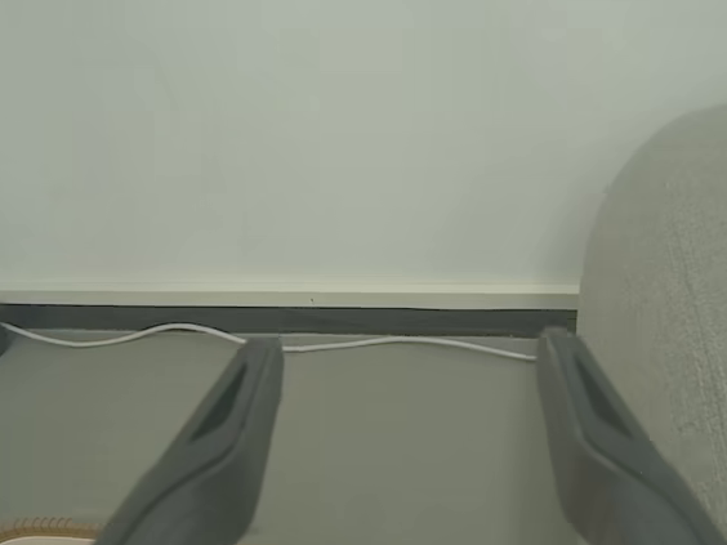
Question: Depth of pixel <242, 452> from the viewer?
[A] 83 millimetres
[B] 124 millimetres
Answer: A

Question: Depth of pixel <701, 403> from the viewer?
[A] 216 millimetres
[B] 119 millimetres
Answer: A

Question: Depth of pixel <414, 358> from the viewer?
[A] 731 millimetres
[B] 479 millimetres
[C] 313 millimetres
[D] 205 millimetres
Answer: A

Question: Depth of pixel <368, 476> from the viewer?
[A] 615 millimetres
[B] 419 millimetres
[C] 1325 millimetres
[D] 903 millimetres
Answer: A

Question: Depth of pixel <190, 500> from the viewer?
[A] 17 millimetres
[B] 76 millimetres
[C] 161 millimetres
[D] 36 millimetres
Answer: B

